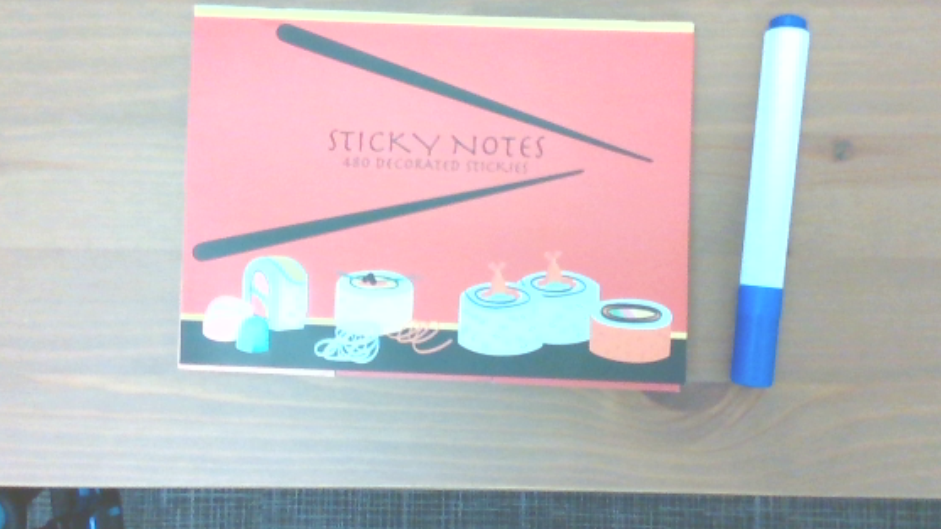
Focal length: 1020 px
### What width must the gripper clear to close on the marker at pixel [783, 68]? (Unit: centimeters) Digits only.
1.4

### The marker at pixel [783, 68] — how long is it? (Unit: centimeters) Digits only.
12.8

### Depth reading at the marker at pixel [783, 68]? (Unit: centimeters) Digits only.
35.3

